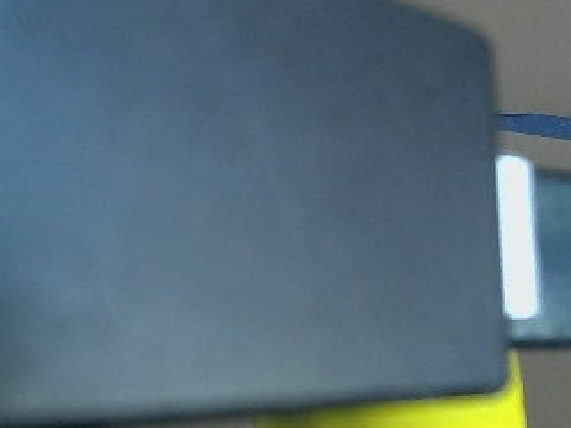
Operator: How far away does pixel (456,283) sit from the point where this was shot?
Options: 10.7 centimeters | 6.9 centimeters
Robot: 6.9 centimeters
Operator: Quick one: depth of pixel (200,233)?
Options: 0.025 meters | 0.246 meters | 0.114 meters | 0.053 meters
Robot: 0.053 meters
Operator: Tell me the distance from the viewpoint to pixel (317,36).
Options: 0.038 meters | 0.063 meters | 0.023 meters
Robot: 0.063 meters
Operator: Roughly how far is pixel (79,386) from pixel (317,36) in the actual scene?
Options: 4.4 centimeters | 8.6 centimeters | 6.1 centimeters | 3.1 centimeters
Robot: 3.1 centimeters
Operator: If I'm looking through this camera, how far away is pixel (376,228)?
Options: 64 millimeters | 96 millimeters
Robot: 64 millimeters
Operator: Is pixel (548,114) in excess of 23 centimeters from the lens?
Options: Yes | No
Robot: Yes
